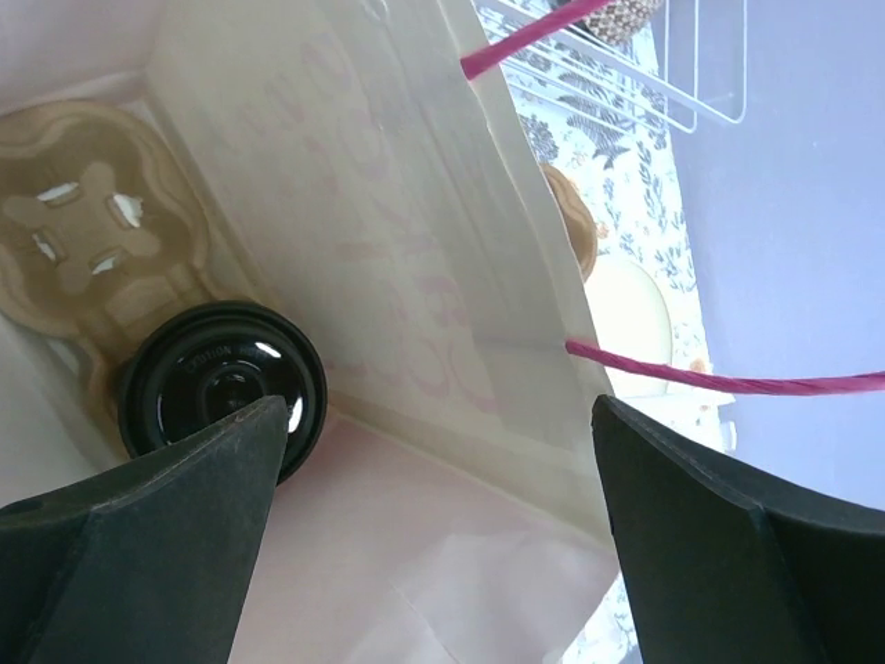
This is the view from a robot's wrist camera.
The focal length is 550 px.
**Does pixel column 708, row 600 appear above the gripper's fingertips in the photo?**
no

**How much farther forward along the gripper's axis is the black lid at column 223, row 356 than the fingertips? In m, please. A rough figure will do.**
~0.06m

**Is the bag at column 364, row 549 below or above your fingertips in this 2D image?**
below

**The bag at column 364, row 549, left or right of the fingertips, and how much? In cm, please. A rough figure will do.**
left: 3cm

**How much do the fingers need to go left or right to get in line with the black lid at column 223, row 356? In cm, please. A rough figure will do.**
left: 9cm

